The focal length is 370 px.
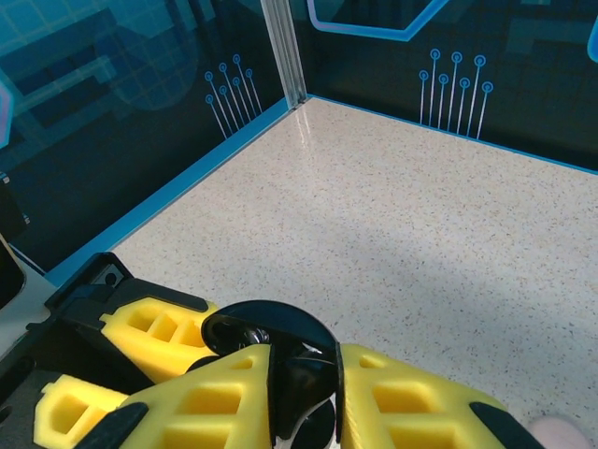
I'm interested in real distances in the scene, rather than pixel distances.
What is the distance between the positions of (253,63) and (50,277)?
570mm

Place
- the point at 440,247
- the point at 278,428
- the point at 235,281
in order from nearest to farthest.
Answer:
the point at 278,428 → the point at 440,247 → the point at 235,281

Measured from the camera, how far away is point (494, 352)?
390 mm

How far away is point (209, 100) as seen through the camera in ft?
2.424

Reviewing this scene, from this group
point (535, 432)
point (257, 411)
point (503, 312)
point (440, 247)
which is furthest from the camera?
point (440, 247)

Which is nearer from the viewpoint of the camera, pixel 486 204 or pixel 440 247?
pixel 440 247

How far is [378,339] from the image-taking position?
42.6 centimetres

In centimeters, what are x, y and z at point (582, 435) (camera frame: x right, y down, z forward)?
(24.4, 17.9, 31.4)

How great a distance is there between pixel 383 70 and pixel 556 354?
54.1 centimetres

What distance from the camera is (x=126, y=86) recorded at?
61.2 centimetres

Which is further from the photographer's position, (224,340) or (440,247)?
(440,247)

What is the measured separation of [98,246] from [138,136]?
8.34 inches

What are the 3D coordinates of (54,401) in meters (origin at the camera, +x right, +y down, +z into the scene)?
(-0.077, 0.054, 0.113)

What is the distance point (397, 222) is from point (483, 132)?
0.253m

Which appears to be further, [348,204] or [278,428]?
[348,204]

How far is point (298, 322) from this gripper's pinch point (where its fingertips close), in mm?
20

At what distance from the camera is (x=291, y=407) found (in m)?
0.091

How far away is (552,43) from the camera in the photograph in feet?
1.577

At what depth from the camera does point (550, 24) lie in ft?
1.541

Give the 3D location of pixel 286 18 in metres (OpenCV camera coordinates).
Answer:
(-0.029, -0.435, 0.754)

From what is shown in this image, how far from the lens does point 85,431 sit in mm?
108

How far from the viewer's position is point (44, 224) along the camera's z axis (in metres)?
0.603

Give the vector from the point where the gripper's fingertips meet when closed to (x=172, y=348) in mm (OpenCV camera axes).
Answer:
(-46, 7, 35)

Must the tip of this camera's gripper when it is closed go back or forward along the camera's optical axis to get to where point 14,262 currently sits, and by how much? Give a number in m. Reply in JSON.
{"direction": "forward", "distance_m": 0.028}

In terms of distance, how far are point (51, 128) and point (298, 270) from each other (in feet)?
1.437

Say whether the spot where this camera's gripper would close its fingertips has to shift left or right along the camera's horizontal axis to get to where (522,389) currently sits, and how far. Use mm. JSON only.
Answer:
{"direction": "right", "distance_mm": 221}

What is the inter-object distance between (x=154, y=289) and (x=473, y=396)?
4.79 inches
